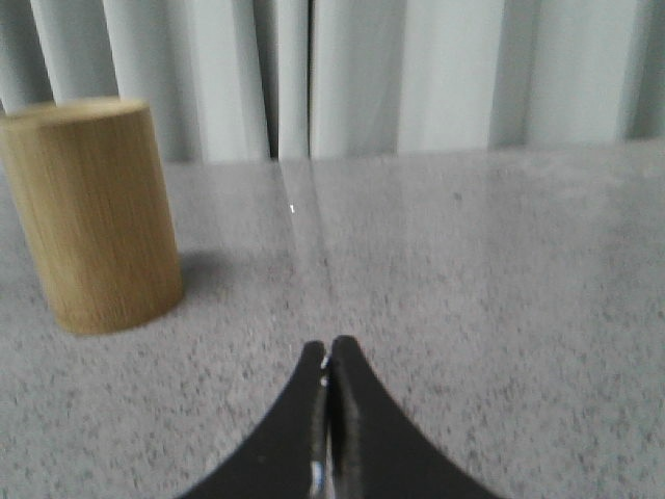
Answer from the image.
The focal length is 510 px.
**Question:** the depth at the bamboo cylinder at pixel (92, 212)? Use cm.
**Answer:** It's 27.4 cm away.

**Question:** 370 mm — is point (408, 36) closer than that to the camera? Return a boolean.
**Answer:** False

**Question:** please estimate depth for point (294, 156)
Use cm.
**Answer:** I'd estimate 68.1 cm.

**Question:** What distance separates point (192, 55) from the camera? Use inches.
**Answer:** Close to 25.8 in.

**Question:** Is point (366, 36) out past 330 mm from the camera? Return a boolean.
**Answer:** True

